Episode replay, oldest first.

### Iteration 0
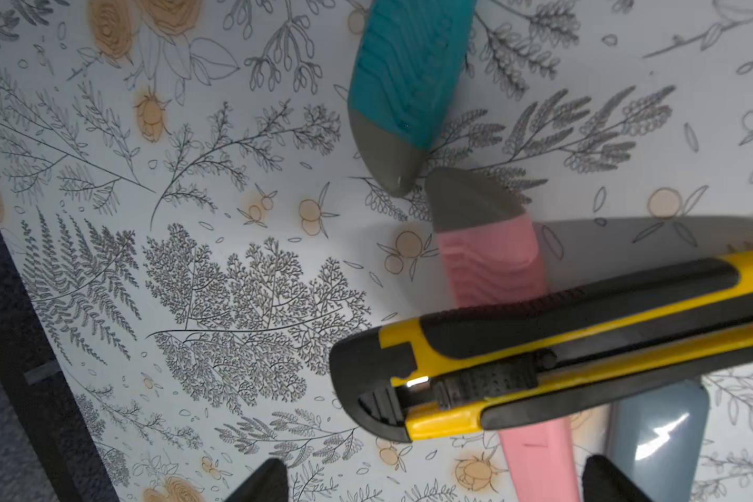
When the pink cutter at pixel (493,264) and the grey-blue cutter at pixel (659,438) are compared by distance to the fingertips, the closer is the pink cutter.
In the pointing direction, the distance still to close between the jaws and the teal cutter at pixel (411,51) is 6.5 centimeters.
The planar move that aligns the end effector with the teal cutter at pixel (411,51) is 0.6 centimeters left and 9.5 centimeters up.

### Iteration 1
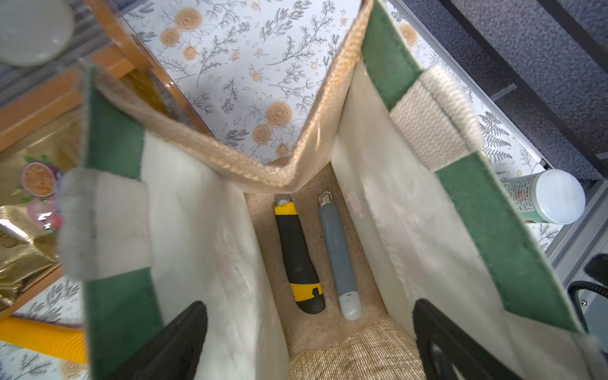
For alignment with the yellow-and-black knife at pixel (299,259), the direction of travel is left.

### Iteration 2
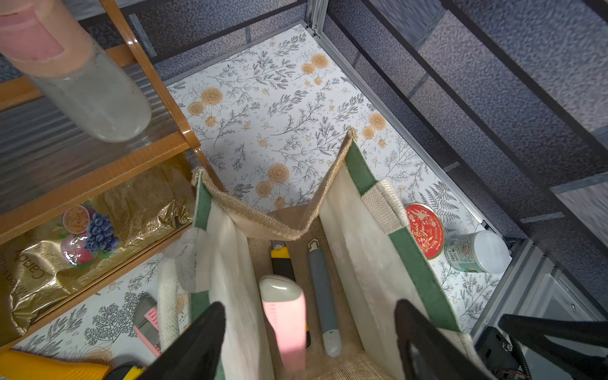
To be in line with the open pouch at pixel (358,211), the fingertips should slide 5.2 centimeters right.

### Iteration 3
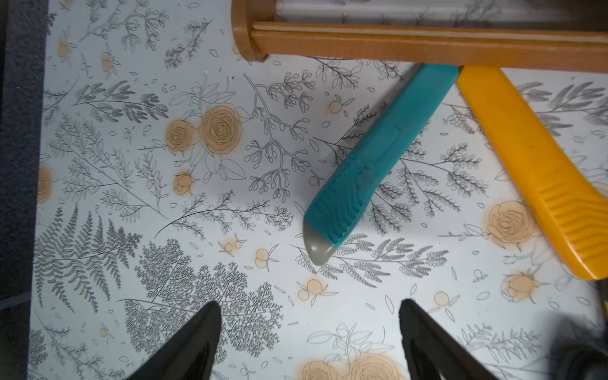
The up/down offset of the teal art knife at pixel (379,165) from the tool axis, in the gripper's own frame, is 3.6 centimeters up.
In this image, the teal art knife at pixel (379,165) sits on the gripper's right.
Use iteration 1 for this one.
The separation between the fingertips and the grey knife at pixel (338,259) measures 21.8 centimeters.
